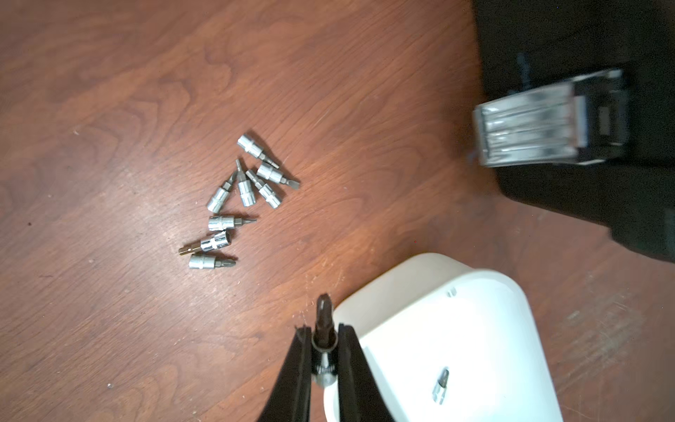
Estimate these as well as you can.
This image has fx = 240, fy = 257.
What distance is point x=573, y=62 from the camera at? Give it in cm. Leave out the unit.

13.0

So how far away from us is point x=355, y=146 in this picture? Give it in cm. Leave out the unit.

20.0

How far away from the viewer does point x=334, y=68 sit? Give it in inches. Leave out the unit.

7.3

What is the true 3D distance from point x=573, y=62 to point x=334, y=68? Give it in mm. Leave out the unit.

143

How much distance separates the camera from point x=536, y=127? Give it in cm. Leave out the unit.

15.1

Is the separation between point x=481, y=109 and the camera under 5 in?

no

